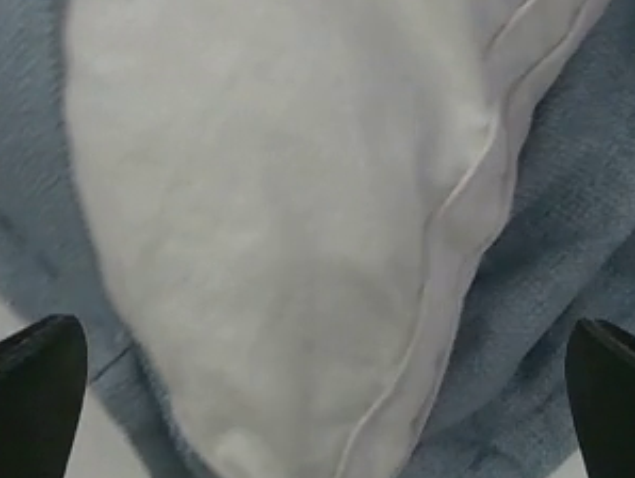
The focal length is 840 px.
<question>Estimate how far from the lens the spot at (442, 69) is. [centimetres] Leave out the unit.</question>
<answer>19.3</answer>
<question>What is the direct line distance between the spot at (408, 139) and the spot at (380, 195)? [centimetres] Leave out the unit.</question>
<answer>1.4</answer>
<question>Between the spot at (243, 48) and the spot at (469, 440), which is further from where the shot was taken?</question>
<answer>spot at (469, 440)</answer>
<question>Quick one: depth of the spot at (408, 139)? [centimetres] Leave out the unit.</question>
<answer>19.5</answer>
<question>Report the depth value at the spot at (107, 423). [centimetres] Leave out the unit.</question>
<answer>39.2</answer>
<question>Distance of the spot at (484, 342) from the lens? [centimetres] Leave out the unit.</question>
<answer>27.7</answer>
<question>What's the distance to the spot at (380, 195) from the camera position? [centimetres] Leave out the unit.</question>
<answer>19.6</answer>
